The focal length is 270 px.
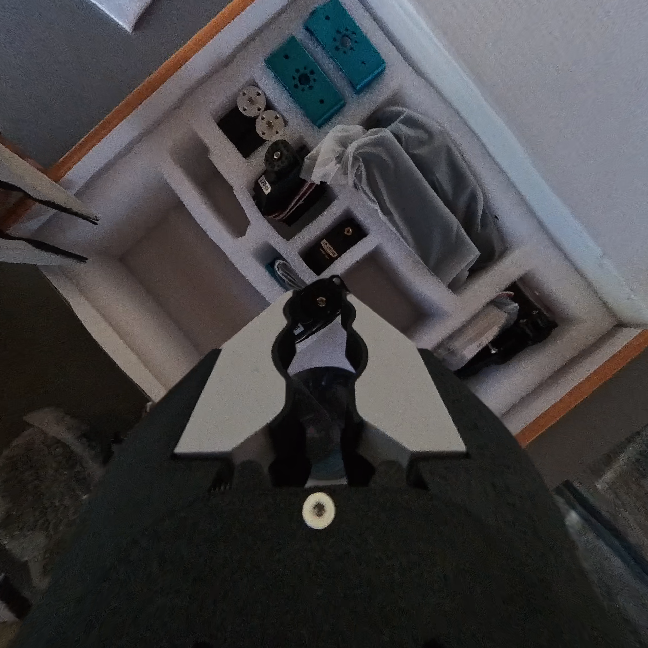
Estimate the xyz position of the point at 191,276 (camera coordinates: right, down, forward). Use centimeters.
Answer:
(-12.6, -4.6, 26.0)

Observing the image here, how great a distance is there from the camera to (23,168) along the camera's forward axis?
0.523ft

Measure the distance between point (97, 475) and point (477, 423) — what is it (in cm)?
28.9

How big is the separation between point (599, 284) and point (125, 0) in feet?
1.48

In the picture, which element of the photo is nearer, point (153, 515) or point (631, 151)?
point (153, 515)

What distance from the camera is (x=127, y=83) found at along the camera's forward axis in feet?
0.82

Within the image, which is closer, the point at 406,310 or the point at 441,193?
the point at 441,193

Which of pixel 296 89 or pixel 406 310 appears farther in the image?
pixel 406 310

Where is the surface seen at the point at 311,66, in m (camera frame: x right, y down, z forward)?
(-0.008, -0.172, 0.182)

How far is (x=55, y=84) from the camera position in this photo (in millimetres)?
250

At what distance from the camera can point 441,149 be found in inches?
7.25

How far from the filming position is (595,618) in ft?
0.14

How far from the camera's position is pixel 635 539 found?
106.7cm

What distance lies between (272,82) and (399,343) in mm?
202

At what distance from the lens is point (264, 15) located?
17.7 cm

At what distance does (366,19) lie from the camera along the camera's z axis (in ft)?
0.59

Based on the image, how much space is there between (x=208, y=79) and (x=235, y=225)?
9.6cm

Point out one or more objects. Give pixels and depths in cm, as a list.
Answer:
- black servo motor [317, 308]: 14.9 cm
